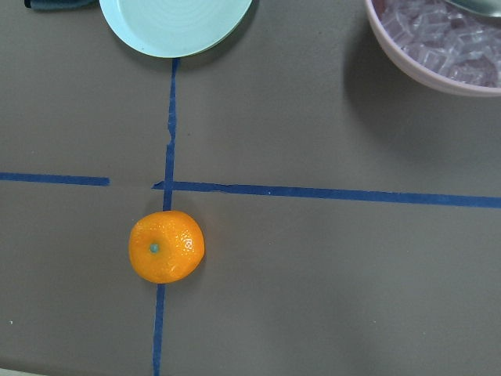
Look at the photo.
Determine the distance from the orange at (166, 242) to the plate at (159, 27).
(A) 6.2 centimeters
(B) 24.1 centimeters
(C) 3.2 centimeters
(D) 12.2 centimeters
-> B
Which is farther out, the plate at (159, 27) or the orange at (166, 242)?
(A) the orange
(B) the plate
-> B
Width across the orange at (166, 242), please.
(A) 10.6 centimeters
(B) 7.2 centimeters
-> B
